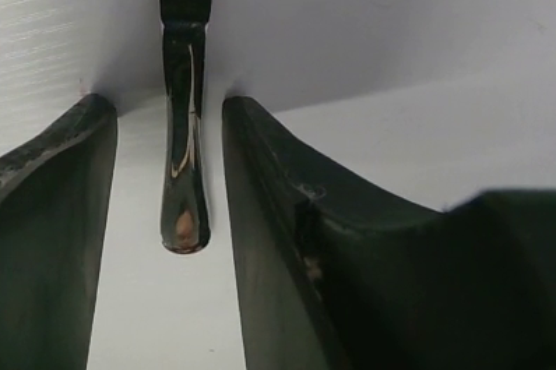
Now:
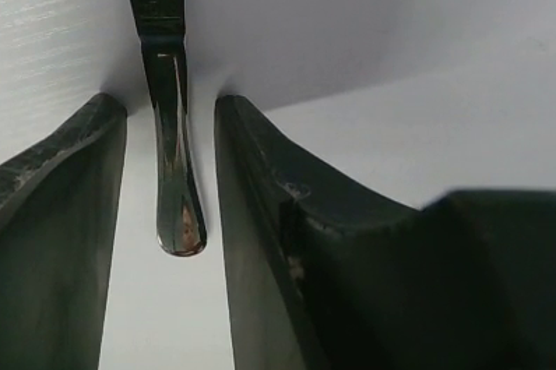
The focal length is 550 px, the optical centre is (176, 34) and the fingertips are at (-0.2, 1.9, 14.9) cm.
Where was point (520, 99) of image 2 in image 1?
[524, 105]
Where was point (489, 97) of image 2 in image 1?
[494, 102]
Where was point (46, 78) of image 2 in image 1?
[31, 44]
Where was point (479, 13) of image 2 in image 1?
[489, 9]
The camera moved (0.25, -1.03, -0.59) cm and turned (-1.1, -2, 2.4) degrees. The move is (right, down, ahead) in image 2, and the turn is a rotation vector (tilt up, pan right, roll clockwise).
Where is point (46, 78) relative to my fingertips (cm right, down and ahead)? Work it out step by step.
In image 1: (31, 44)
Lens distortion: small
Corrected for the turn = (31, 44) rotated by (1.1, 2, -2.4) degrees = (52, 39)
Disparity in y = 39 - 78 = -39 px
Pixels from centre = 39 - 34 = 5 px
Depth = (focal length * move down - pixels from centre * move ahead) / disparity = (550 * (-1.03) - 5 * (-0.59)) / (-39) = (-566.5 - (-2.95)) / (-39) = -563.55 / (-39) = 14.4 cm
Right of the camera = (x - centre x) * depth / focal length = (46 - 176) * 14.4 / 550 = -3.4 cm
Down from the camera = (y - centre y) * depth / focal length = (78 - 34) * 14.4 / 550 = 1.2 cm
From the fingertips = (right, down, depth) - fingertips = (-3.4, 1.2, 14.4) - (-0.2, 1.9, 14.9) = (-3.2, -0.7, -0.5) cm
Between the fingers? maybe
